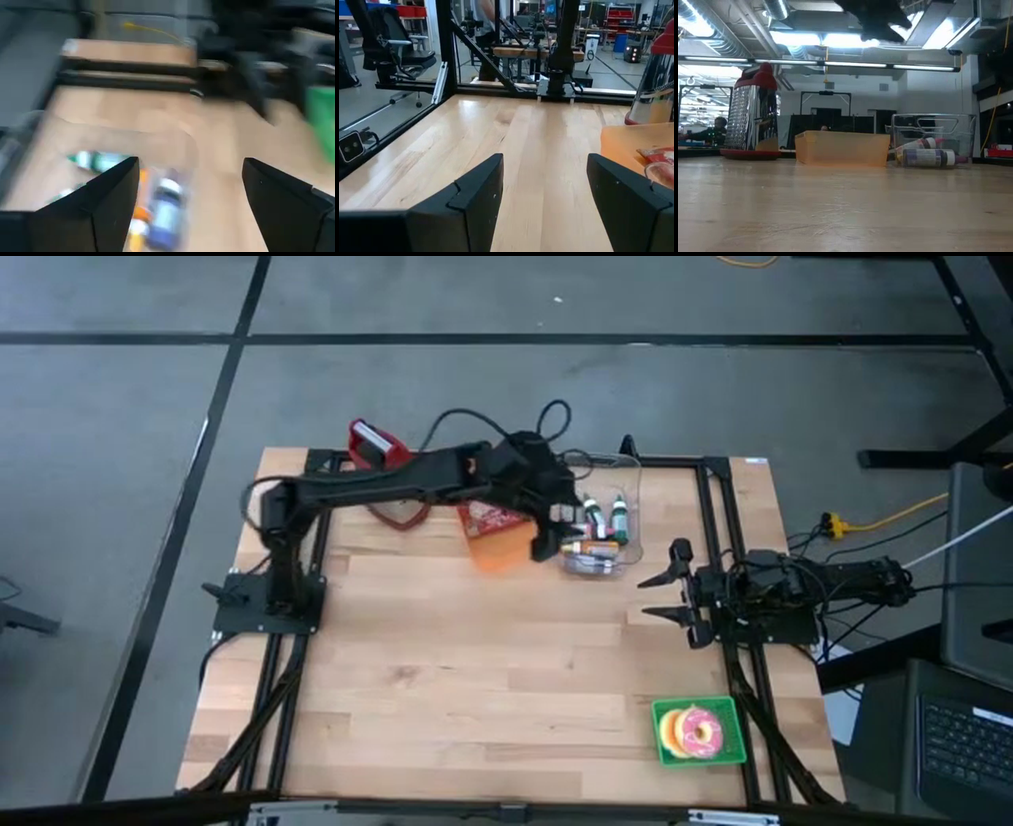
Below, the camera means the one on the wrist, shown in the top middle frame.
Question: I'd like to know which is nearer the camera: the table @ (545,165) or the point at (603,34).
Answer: the table @ (545,165)

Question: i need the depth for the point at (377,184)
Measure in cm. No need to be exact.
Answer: 37 cm

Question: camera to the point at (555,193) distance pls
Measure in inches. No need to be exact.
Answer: 14 in

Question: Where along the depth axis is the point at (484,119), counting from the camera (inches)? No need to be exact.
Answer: 24 in

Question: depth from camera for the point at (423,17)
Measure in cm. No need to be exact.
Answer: 458 cm

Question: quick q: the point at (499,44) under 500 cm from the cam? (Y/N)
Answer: Y

